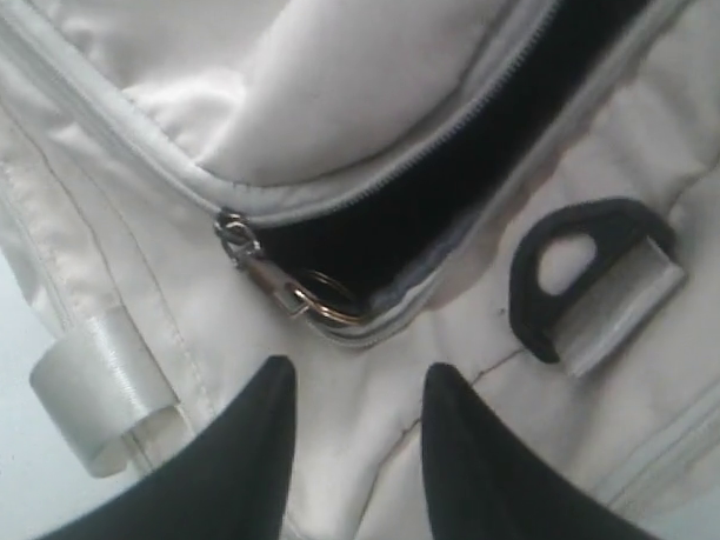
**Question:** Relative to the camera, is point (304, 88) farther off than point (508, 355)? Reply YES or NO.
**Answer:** NO

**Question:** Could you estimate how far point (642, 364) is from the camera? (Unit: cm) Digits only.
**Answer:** 15.6

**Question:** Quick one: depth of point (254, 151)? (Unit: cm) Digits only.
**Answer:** 16.1

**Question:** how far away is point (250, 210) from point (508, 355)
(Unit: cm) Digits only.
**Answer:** 8.8

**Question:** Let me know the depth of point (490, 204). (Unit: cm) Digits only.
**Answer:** 16.9

